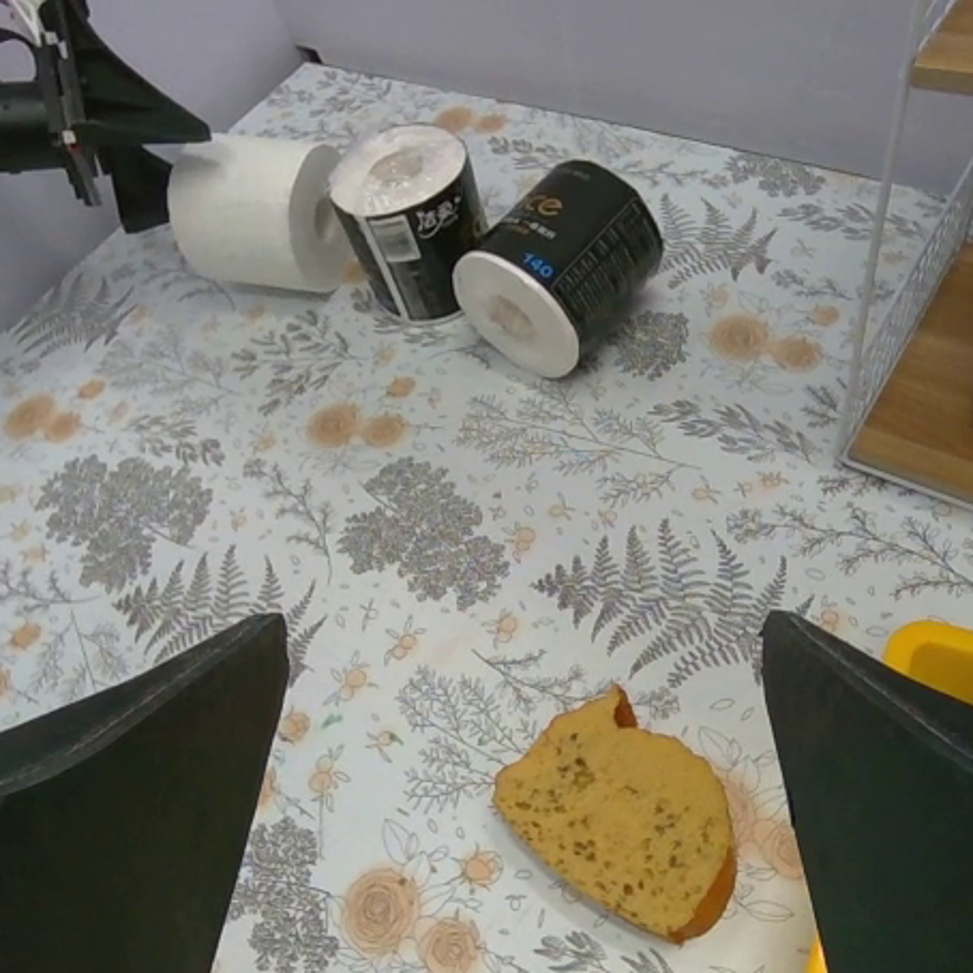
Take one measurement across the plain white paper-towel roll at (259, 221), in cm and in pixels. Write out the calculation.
Real span ~ 10.5 cm
Edge pixels: (253, 283), (267, 140)
Apparent span = sqrt((267 - 253)**2 + (283 - 140)**2) = 144 px
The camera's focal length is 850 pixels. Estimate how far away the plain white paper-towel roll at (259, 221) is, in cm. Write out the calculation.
Distance = focal length * real span / apparent span = 850 * 10.5 / 144 = 62.0 cm
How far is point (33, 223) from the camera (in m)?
0.760
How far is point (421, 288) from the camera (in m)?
0.601
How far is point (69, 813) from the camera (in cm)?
7.9
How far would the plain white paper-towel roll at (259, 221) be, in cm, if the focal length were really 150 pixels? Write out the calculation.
Distance = focal length * real span / apparent span = 150 * 10.5 / 144 = 10.9 cm
